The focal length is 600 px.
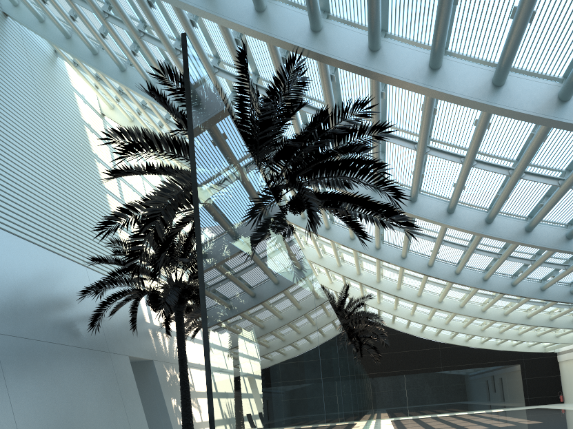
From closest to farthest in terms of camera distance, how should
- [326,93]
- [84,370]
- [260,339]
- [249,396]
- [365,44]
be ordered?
[249,396], [260,339], [365,44], [326,93], [84,370]

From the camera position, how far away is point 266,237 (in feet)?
11.4

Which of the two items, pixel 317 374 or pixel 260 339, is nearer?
pixel 260 339

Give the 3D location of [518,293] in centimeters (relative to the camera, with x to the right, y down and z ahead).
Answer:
(785, 262, 2003)

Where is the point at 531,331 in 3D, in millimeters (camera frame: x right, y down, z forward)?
(12978, 6079, 31004)

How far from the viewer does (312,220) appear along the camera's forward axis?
806 centimetres

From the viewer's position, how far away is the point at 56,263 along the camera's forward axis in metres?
15.3

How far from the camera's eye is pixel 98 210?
19926mm

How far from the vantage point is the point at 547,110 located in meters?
9.09

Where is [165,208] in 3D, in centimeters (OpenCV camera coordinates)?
(-183, -7, 939)

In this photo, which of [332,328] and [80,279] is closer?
[332,328]

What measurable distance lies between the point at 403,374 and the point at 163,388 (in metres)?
22.4

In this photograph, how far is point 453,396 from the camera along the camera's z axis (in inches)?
1397

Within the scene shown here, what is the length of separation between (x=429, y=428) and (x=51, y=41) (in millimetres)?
18201

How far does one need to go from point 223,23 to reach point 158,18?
371 centimetres

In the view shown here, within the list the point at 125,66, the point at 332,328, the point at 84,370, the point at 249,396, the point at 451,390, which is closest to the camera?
the point at 249,396

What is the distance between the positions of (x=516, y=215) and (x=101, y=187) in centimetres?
1334

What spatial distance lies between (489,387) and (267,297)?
35908mm

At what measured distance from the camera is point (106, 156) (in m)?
22.9

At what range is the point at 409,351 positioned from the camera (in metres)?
38.0

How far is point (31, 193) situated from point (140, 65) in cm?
422

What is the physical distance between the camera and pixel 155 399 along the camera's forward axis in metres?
18.8

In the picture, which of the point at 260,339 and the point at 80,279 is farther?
the point at 80,279
